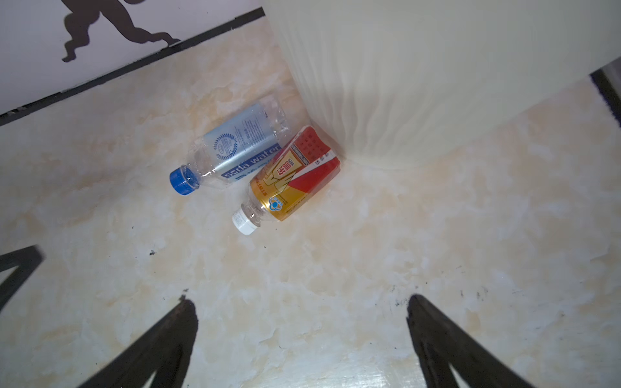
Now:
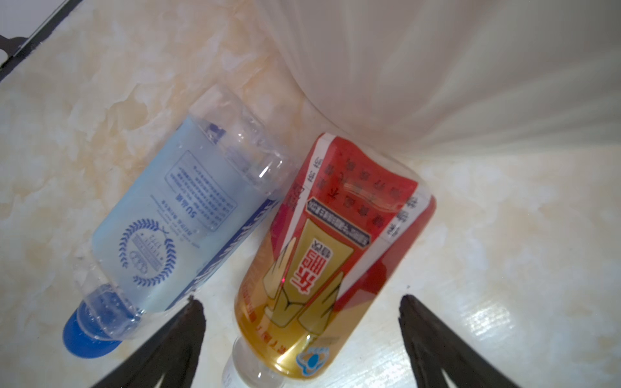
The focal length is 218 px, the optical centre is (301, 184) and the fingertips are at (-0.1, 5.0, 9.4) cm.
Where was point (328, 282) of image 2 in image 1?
[289, 173]
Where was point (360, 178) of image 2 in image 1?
[312, 141]
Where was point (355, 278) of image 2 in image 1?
[299, 175]
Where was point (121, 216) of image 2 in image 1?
[219, 131]
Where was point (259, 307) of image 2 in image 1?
[262, 177]
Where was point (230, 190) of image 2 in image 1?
[265, 133]
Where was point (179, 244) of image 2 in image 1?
[239, 146]
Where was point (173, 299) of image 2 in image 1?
[228, 170]
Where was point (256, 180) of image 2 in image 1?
[275, 133]
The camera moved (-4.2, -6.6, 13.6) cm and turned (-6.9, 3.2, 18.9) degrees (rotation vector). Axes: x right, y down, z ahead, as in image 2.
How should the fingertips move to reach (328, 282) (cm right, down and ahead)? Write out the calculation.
Same point in image 1: (289, 173)
Lens distortion: small
Without the rotation = (289, 173) rotated by (6.9, -3.2, -18.9) degrees = (269, 153)
Shift in y = 153 - 282 = -129 px
Pixels from centre = 153 - 184 = -31 px
Depth = (focal length * move down - pixels from centre * move ahead) / shift = (218 * (-6.6) - (-31) * 13.6) / (-129) = (-1438.8 - (-421.6)) / (-129) = -1017.2 / (-129) = 7.9 cm
Right of the camera ≈ 1.0 cm
Down from the camera ≈ 3.3 cm
From the fingertips = (right, down, depth) - fingertips = (1.0, 3.3, 7.9) - (-0.1, 5.0, 9.4) = (1.1, -1.7, -1.5) cm
Is that point where the fingertips would close? no
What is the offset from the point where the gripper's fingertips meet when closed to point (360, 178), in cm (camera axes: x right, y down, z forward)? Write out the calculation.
Same point in image 1: (312, 141)
Lens distortion: small
Without the rotation = (312, 141) rotated by (6.9, -3.2, -18.9) degrees = (281, 114)
Shift in x = 281 - 360 = -79 px
Pixels from centre = 281 - 301 = -20 px
Depth = (focal length * move right - pixels from centre * move ahead) / shift = (218 * (-4.2) - (-20) * 13.6) / (-79) = (-915.6 - (-272)) / (-79) = -643.6 / (-79) = 8.1 cm
Right of the camera = (x - centre x) * depth / focal length = (360 - 301) * 8.1 / 218 = 2.2 cm
Down from the camera = (y - centre y) * depth / focal length = (178 - 184) * 8.1 / 218 = -0.2 cm
From the fingertips = (right, down, depth) - fingertips = (2.2, -0.2, 8.1) - (-0.1, 5.0, 9.4) = (2.3, -5.2, -1.3) cm
Is that point where the fingertips would close? no
